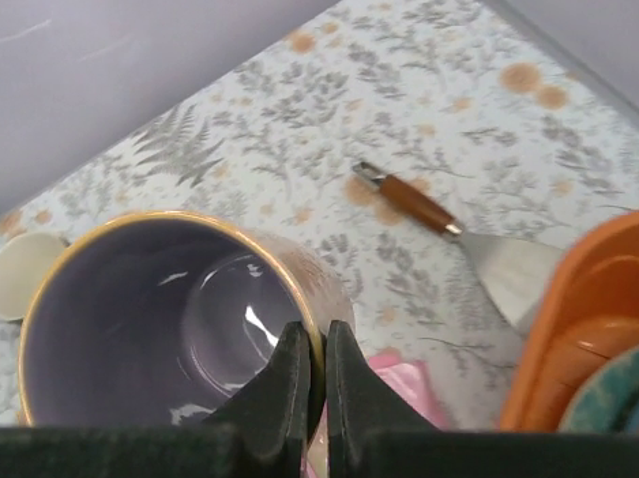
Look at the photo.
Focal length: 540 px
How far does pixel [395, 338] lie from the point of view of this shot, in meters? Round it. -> Close to 0.47 m.
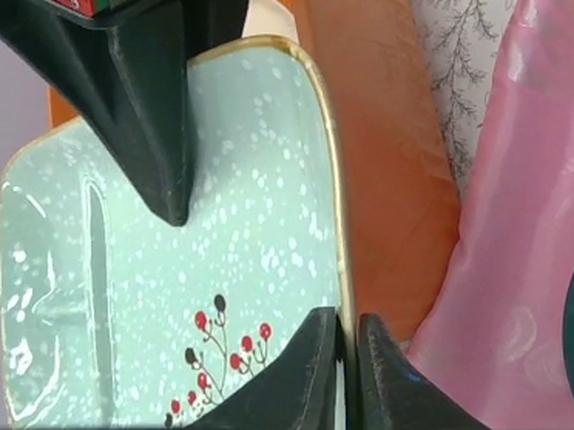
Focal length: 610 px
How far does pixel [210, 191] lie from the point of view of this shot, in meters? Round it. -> Close to 0.19 m.
